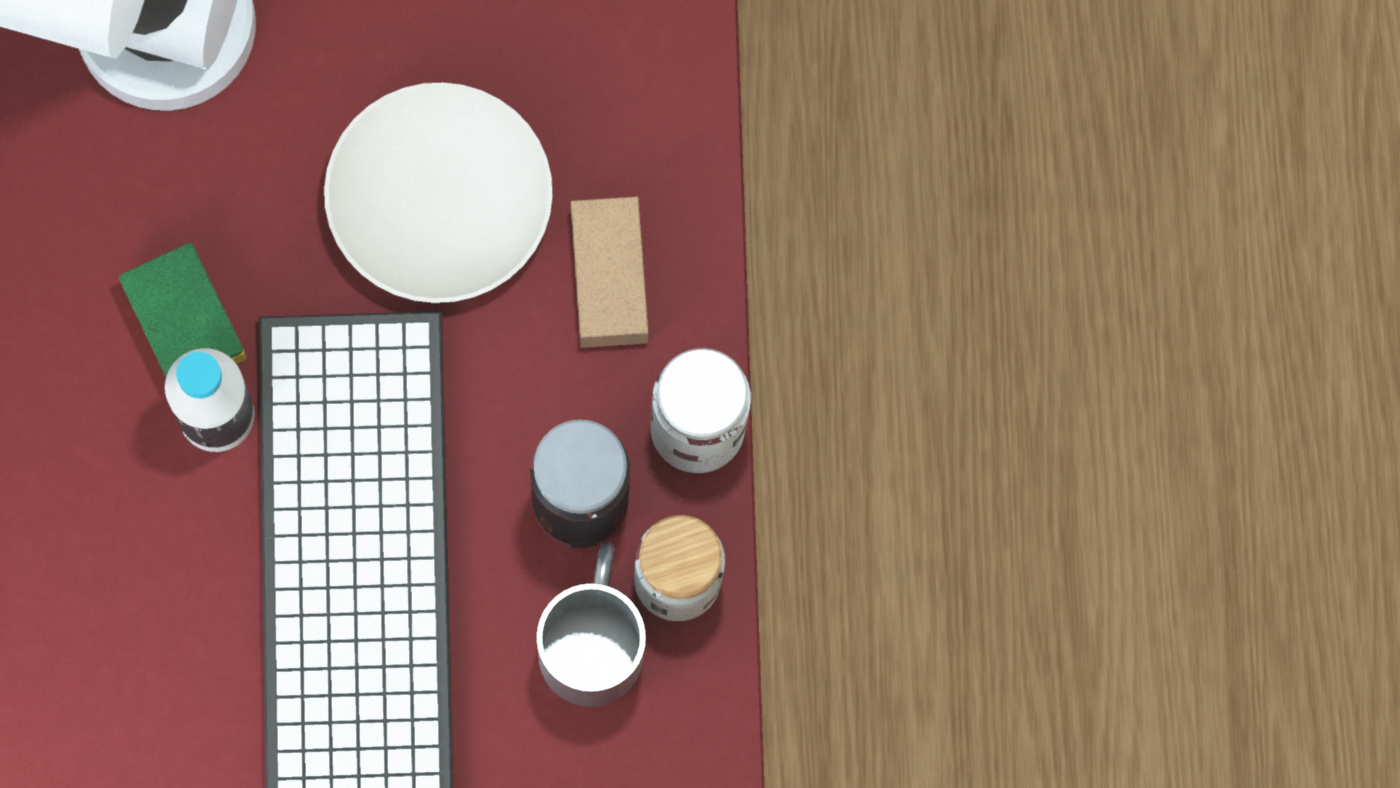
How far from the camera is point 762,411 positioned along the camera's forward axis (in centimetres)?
367.4

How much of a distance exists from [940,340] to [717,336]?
0.93 m

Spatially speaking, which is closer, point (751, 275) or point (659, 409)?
point (659, 409)

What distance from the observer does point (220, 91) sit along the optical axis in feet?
9.23

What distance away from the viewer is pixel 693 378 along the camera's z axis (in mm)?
2658

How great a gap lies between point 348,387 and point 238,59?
0.827ft

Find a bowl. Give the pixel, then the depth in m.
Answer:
(438, 192), 2.802 m

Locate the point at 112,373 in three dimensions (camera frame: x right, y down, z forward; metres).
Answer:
(-0.418, -0.015, 2.771)

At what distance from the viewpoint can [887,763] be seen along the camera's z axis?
360.6cm

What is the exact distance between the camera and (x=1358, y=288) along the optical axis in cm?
371.7

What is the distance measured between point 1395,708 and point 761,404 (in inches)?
25.87

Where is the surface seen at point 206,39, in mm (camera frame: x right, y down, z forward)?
(-342, -246, 2696)

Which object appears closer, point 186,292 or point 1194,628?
point 186,292

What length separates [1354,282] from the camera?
3.72m

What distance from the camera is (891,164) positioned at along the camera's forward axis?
372.9 centimetres

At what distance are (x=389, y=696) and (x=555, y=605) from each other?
0.14 m

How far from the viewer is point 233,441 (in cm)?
274.5
